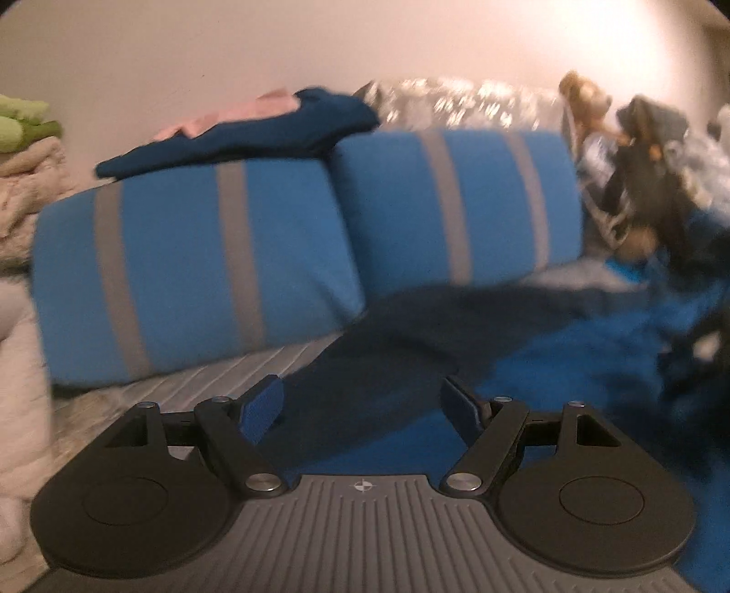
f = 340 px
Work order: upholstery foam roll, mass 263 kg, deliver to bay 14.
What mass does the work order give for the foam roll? 263 kg
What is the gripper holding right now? The gripper isn't holding anything; its two fingers are open and apart.
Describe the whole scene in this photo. A sofa with two large blue cushions with grey stripes stands against a pale wall. Dark and bright blue cloth is spread over the seat, and more fabric is draped along the top of the back. Soft toys and other plush items are piled at both sides.
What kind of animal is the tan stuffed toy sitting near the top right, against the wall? Bear
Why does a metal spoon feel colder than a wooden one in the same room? Metal conducts heat away from your hand faster than wood does.
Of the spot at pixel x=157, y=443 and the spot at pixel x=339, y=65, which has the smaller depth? The spot at pixel x=157, y=443 is closer.
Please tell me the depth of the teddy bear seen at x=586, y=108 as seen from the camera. Somewhere near 28.9 inches.
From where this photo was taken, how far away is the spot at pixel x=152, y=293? It's about 16.1 inches away.
